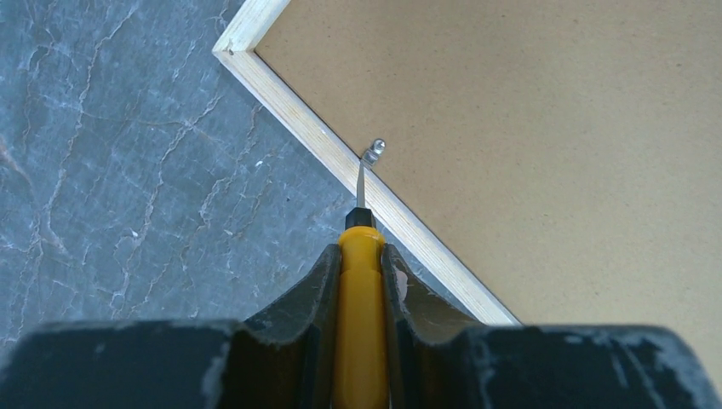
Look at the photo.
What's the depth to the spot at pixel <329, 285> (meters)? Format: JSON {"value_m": 0.099}
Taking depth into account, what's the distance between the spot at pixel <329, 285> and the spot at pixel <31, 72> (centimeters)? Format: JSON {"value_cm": 28.4}
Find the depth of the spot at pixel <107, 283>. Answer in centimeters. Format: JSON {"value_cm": 30.2}
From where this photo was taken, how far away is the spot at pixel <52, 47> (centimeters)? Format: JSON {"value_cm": 23.8}
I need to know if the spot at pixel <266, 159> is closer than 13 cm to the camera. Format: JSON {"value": false}
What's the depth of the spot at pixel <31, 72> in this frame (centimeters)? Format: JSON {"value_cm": 24.6}
